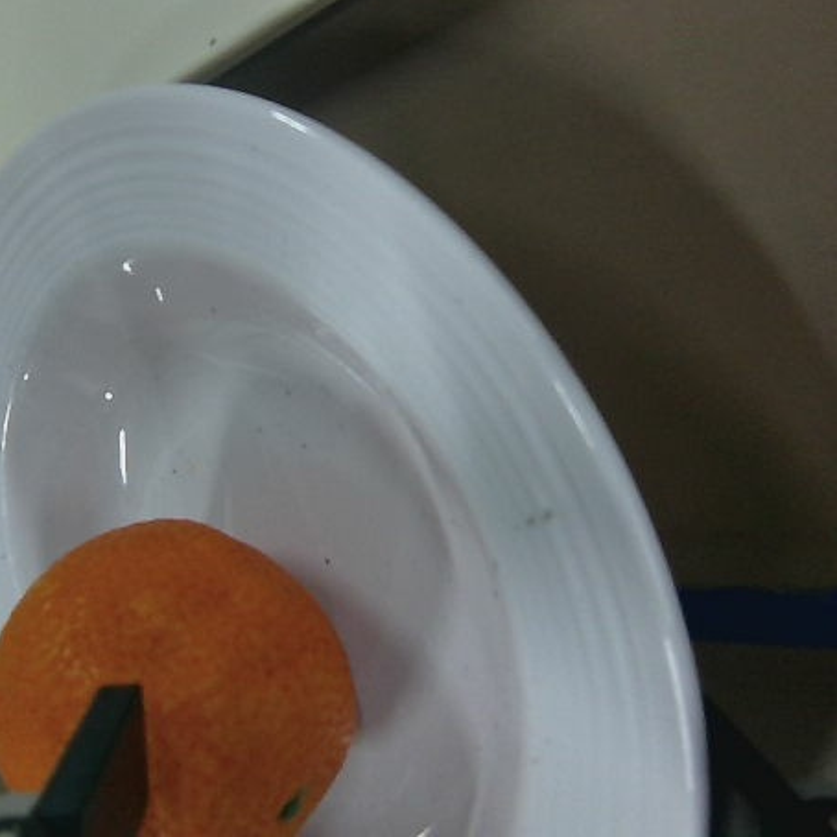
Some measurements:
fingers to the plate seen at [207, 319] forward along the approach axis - 3.5 cm
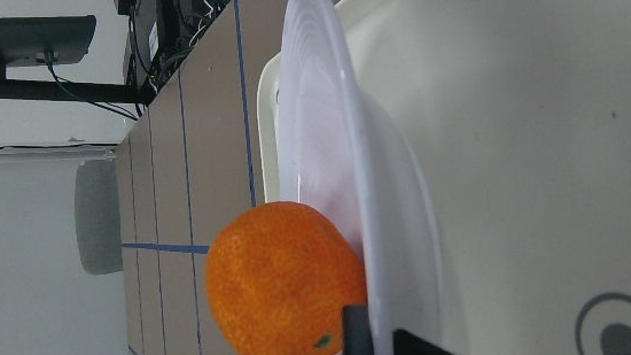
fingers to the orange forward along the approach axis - 3.2 cm
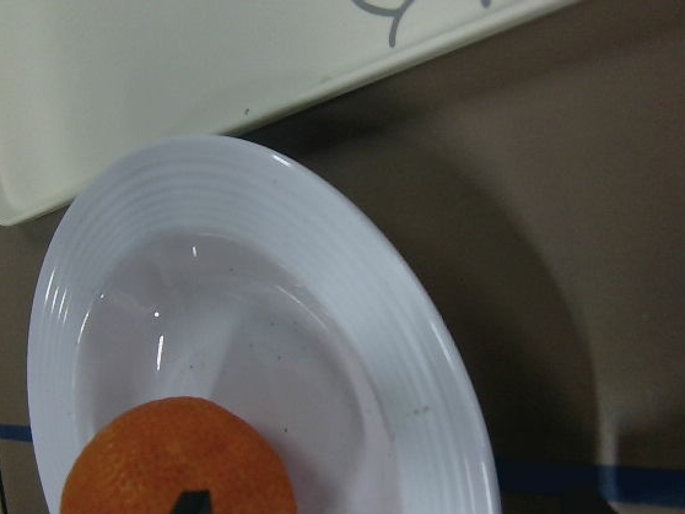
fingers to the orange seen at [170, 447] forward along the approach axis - 1.5 cm
